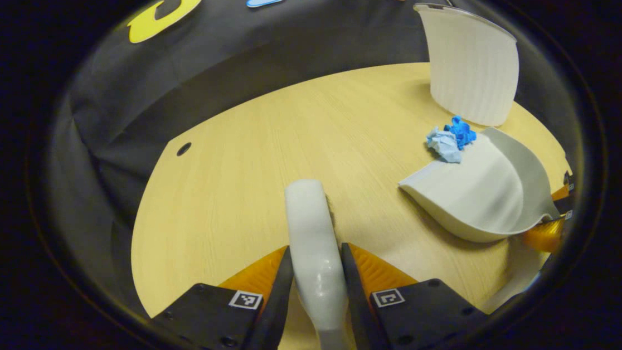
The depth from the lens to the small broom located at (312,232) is 13cm.
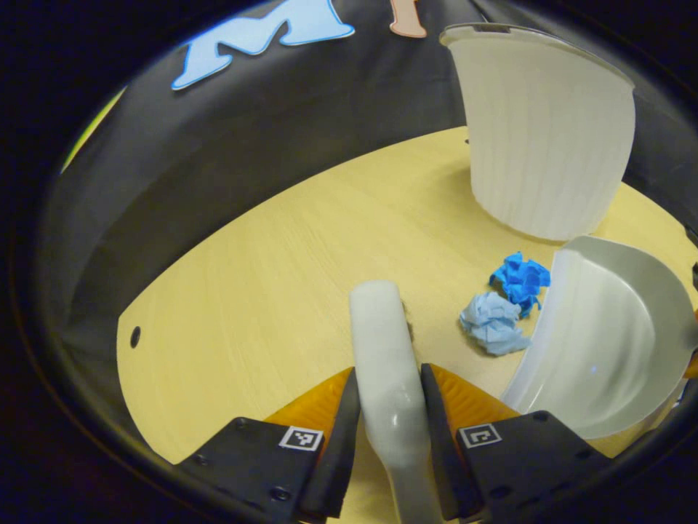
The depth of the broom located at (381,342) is 13cm.
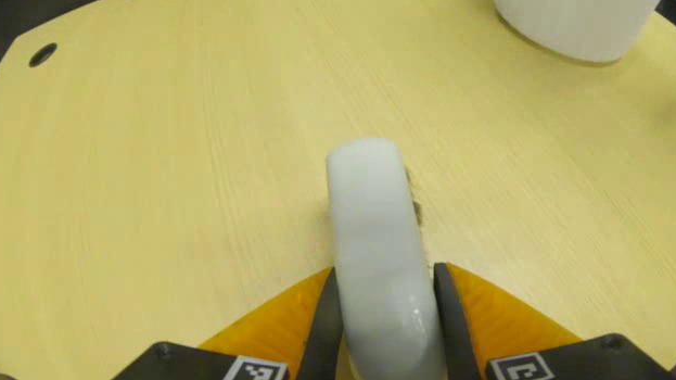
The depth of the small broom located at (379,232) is 14cm.
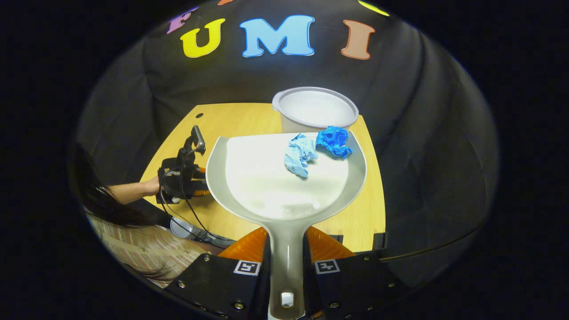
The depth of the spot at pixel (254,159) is 19cm.
